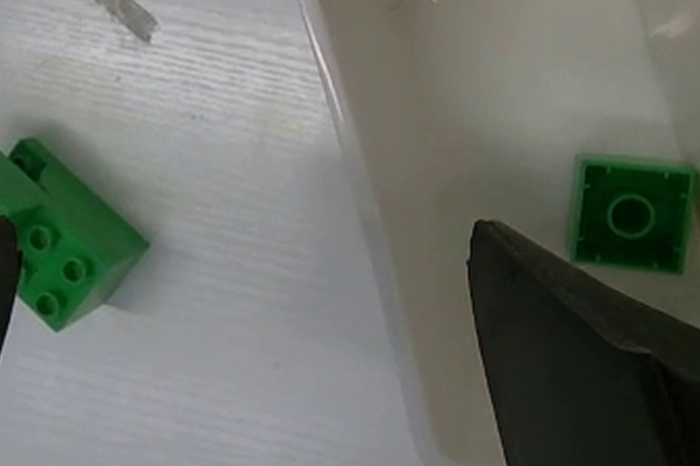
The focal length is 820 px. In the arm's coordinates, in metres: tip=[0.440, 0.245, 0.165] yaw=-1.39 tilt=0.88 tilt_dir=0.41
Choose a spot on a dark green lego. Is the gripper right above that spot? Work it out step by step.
Dark green lego: at (78, 247)
Spot straight below the gripper: (363, 179)
Error right in the image ≈ -0.088 m
Error up in the image ≈ -0.022 m
Image right, in the arm's axes = (cos(yaw), sin(yaw)) = (cos(-1.39), sin(-1.39)) = (0.180, -0.984)
Image up, in the arm's axes = (-sin(yaw), cos(yaw)) = (0.984, 0.180)
Move = error right × image right + error up × image up = -0.088 × (0.180, -0.984) + (-0.022) × (0.984, 0.180) = (-0.037, 0.083) m
Goal = tip + move = (0.440, 0.245) + (-0.037, 0.083) = (0.403, 0.328) m
Distance to move = √((-0.037)² + 0.083²) = 0.091 m
Lined up (within 0.02 m)? 0.091 ≥ 0.02, so no
